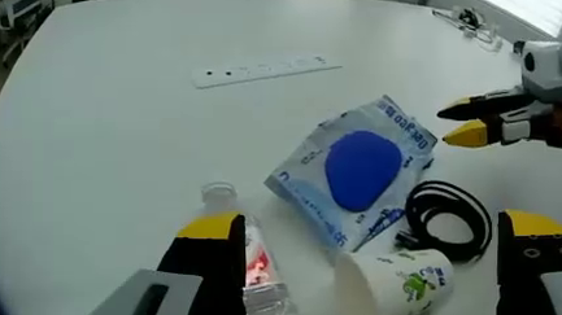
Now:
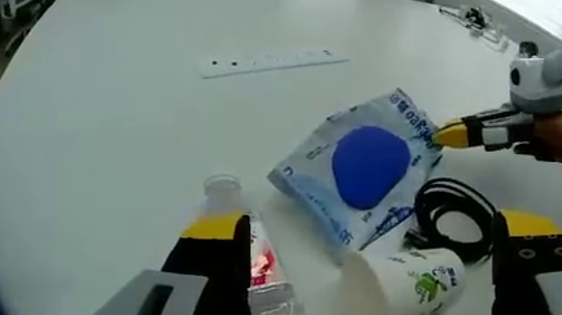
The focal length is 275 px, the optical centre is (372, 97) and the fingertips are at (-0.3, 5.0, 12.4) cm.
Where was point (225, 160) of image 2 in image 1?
[221, 166]
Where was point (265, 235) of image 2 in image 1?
[260, 238]
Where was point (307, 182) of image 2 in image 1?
[302, 186]
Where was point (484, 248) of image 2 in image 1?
[476, 248]
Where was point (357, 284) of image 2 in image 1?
[349, 284]
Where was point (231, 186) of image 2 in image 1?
[227, 193]
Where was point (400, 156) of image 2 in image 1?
[391, 159]
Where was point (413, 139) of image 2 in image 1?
[404, 141]
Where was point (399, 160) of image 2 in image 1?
[390, 163]
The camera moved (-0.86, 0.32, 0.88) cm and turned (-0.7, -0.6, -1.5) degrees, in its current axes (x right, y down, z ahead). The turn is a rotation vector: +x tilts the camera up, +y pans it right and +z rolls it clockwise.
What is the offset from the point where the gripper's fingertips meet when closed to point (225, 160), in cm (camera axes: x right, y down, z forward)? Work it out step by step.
Same point in image 1: (221, 166)
Lens distortion: too large to triangulate
Depth ≈ 25.5 cm
Right of the camera ≈ -15.5 cm
Down from the camera ≈ 6.6 cm
From the fingertips = (right, down, depth) − fingertips = (-15.5, 6.6, 25.5) − (-0.3, 5.0, 12.4) = (-15.2, 1.6, 13.1) cm
Would the fingertips close on that exact spot? no
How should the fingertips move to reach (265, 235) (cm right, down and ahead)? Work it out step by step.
Same point in image 1: (260, 238)
Lens distortion: too large to triangulate
Depth ≈ 16.1 cm
Right of the camera ≈ -7.3 cm
Down from the camera ≈ 9.5 cm
From the fingertips = (right, down, depth) − fingertips = (-7.3, 9.5, 16.1) − (-0.3, 5.0, 12.4) = (-7.0, 4.5, 3.7) cm
Would the fingertips close on that exact spot? no
